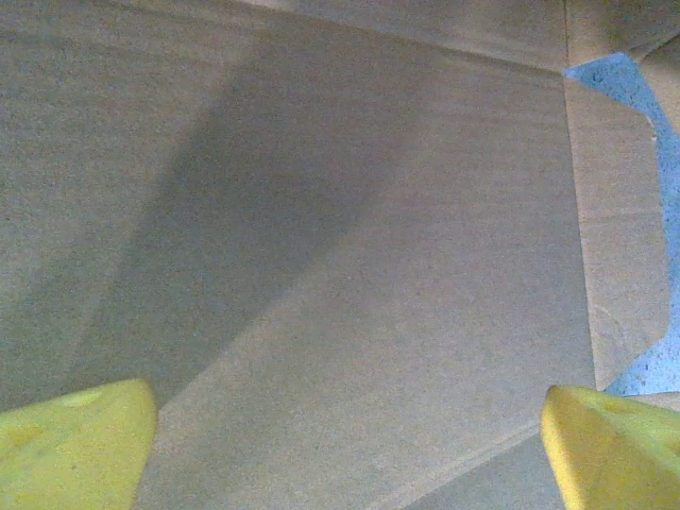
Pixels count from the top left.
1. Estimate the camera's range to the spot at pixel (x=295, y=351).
about 12.1 centimetres
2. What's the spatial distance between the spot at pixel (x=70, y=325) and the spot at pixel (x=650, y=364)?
about 29.5 centimetres
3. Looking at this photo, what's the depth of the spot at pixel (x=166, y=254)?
about 10.4 centimetres
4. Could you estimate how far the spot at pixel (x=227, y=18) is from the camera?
about 12.0 centimetres
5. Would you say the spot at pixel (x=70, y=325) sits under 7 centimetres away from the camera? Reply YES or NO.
NO
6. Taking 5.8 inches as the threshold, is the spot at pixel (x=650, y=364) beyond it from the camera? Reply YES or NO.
YES
